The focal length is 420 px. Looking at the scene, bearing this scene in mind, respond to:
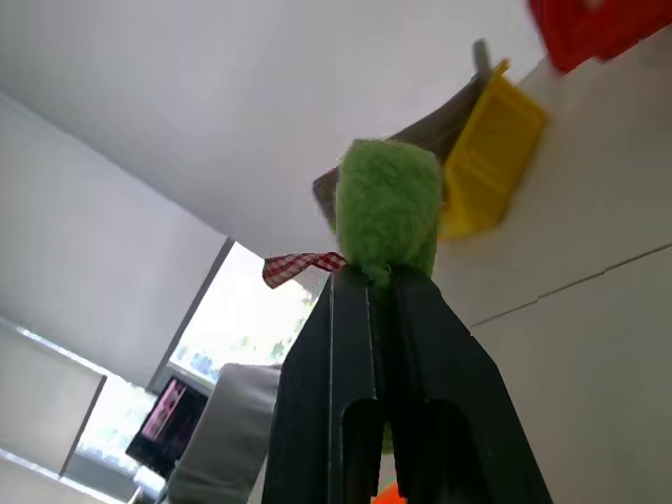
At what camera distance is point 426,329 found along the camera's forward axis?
68mm

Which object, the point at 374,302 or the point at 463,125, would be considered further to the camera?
the point at 463,125

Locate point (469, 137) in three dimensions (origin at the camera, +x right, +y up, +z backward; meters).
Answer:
(0.132, 0.109, -0.394)

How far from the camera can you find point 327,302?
0.265ft

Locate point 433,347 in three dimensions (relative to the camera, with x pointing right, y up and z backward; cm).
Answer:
(1.6, -1.5, -6.5)

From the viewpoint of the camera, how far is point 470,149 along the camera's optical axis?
392mm

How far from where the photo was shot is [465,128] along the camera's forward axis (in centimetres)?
39.9

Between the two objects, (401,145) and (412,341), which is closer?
(412,341)

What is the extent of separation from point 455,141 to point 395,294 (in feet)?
1.25

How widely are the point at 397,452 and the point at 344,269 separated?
38 mm

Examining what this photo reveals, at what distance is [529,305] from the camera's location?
0.29 m

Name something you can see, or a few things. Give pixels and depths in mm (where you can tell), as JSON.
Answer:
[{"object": "little red checked ribbon", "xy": [299, 266]}, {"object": "lime-green tag", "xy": [387, 215], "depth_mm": 89}]

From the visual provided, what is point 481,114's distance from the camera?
40.2cm

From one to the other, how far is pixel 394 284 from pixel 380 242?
11mm

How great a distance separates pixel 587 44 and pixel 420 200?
29.7 centimetres

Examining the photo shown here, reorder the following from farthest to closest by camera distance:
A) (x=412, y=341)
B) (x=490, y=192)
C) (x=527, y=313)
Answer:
(x=490, y=192) → (x=527, y=313) → (x=412, y=341)

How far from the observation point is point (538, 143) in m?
0.40

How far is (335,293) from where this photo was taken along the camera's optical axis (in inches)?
3.07
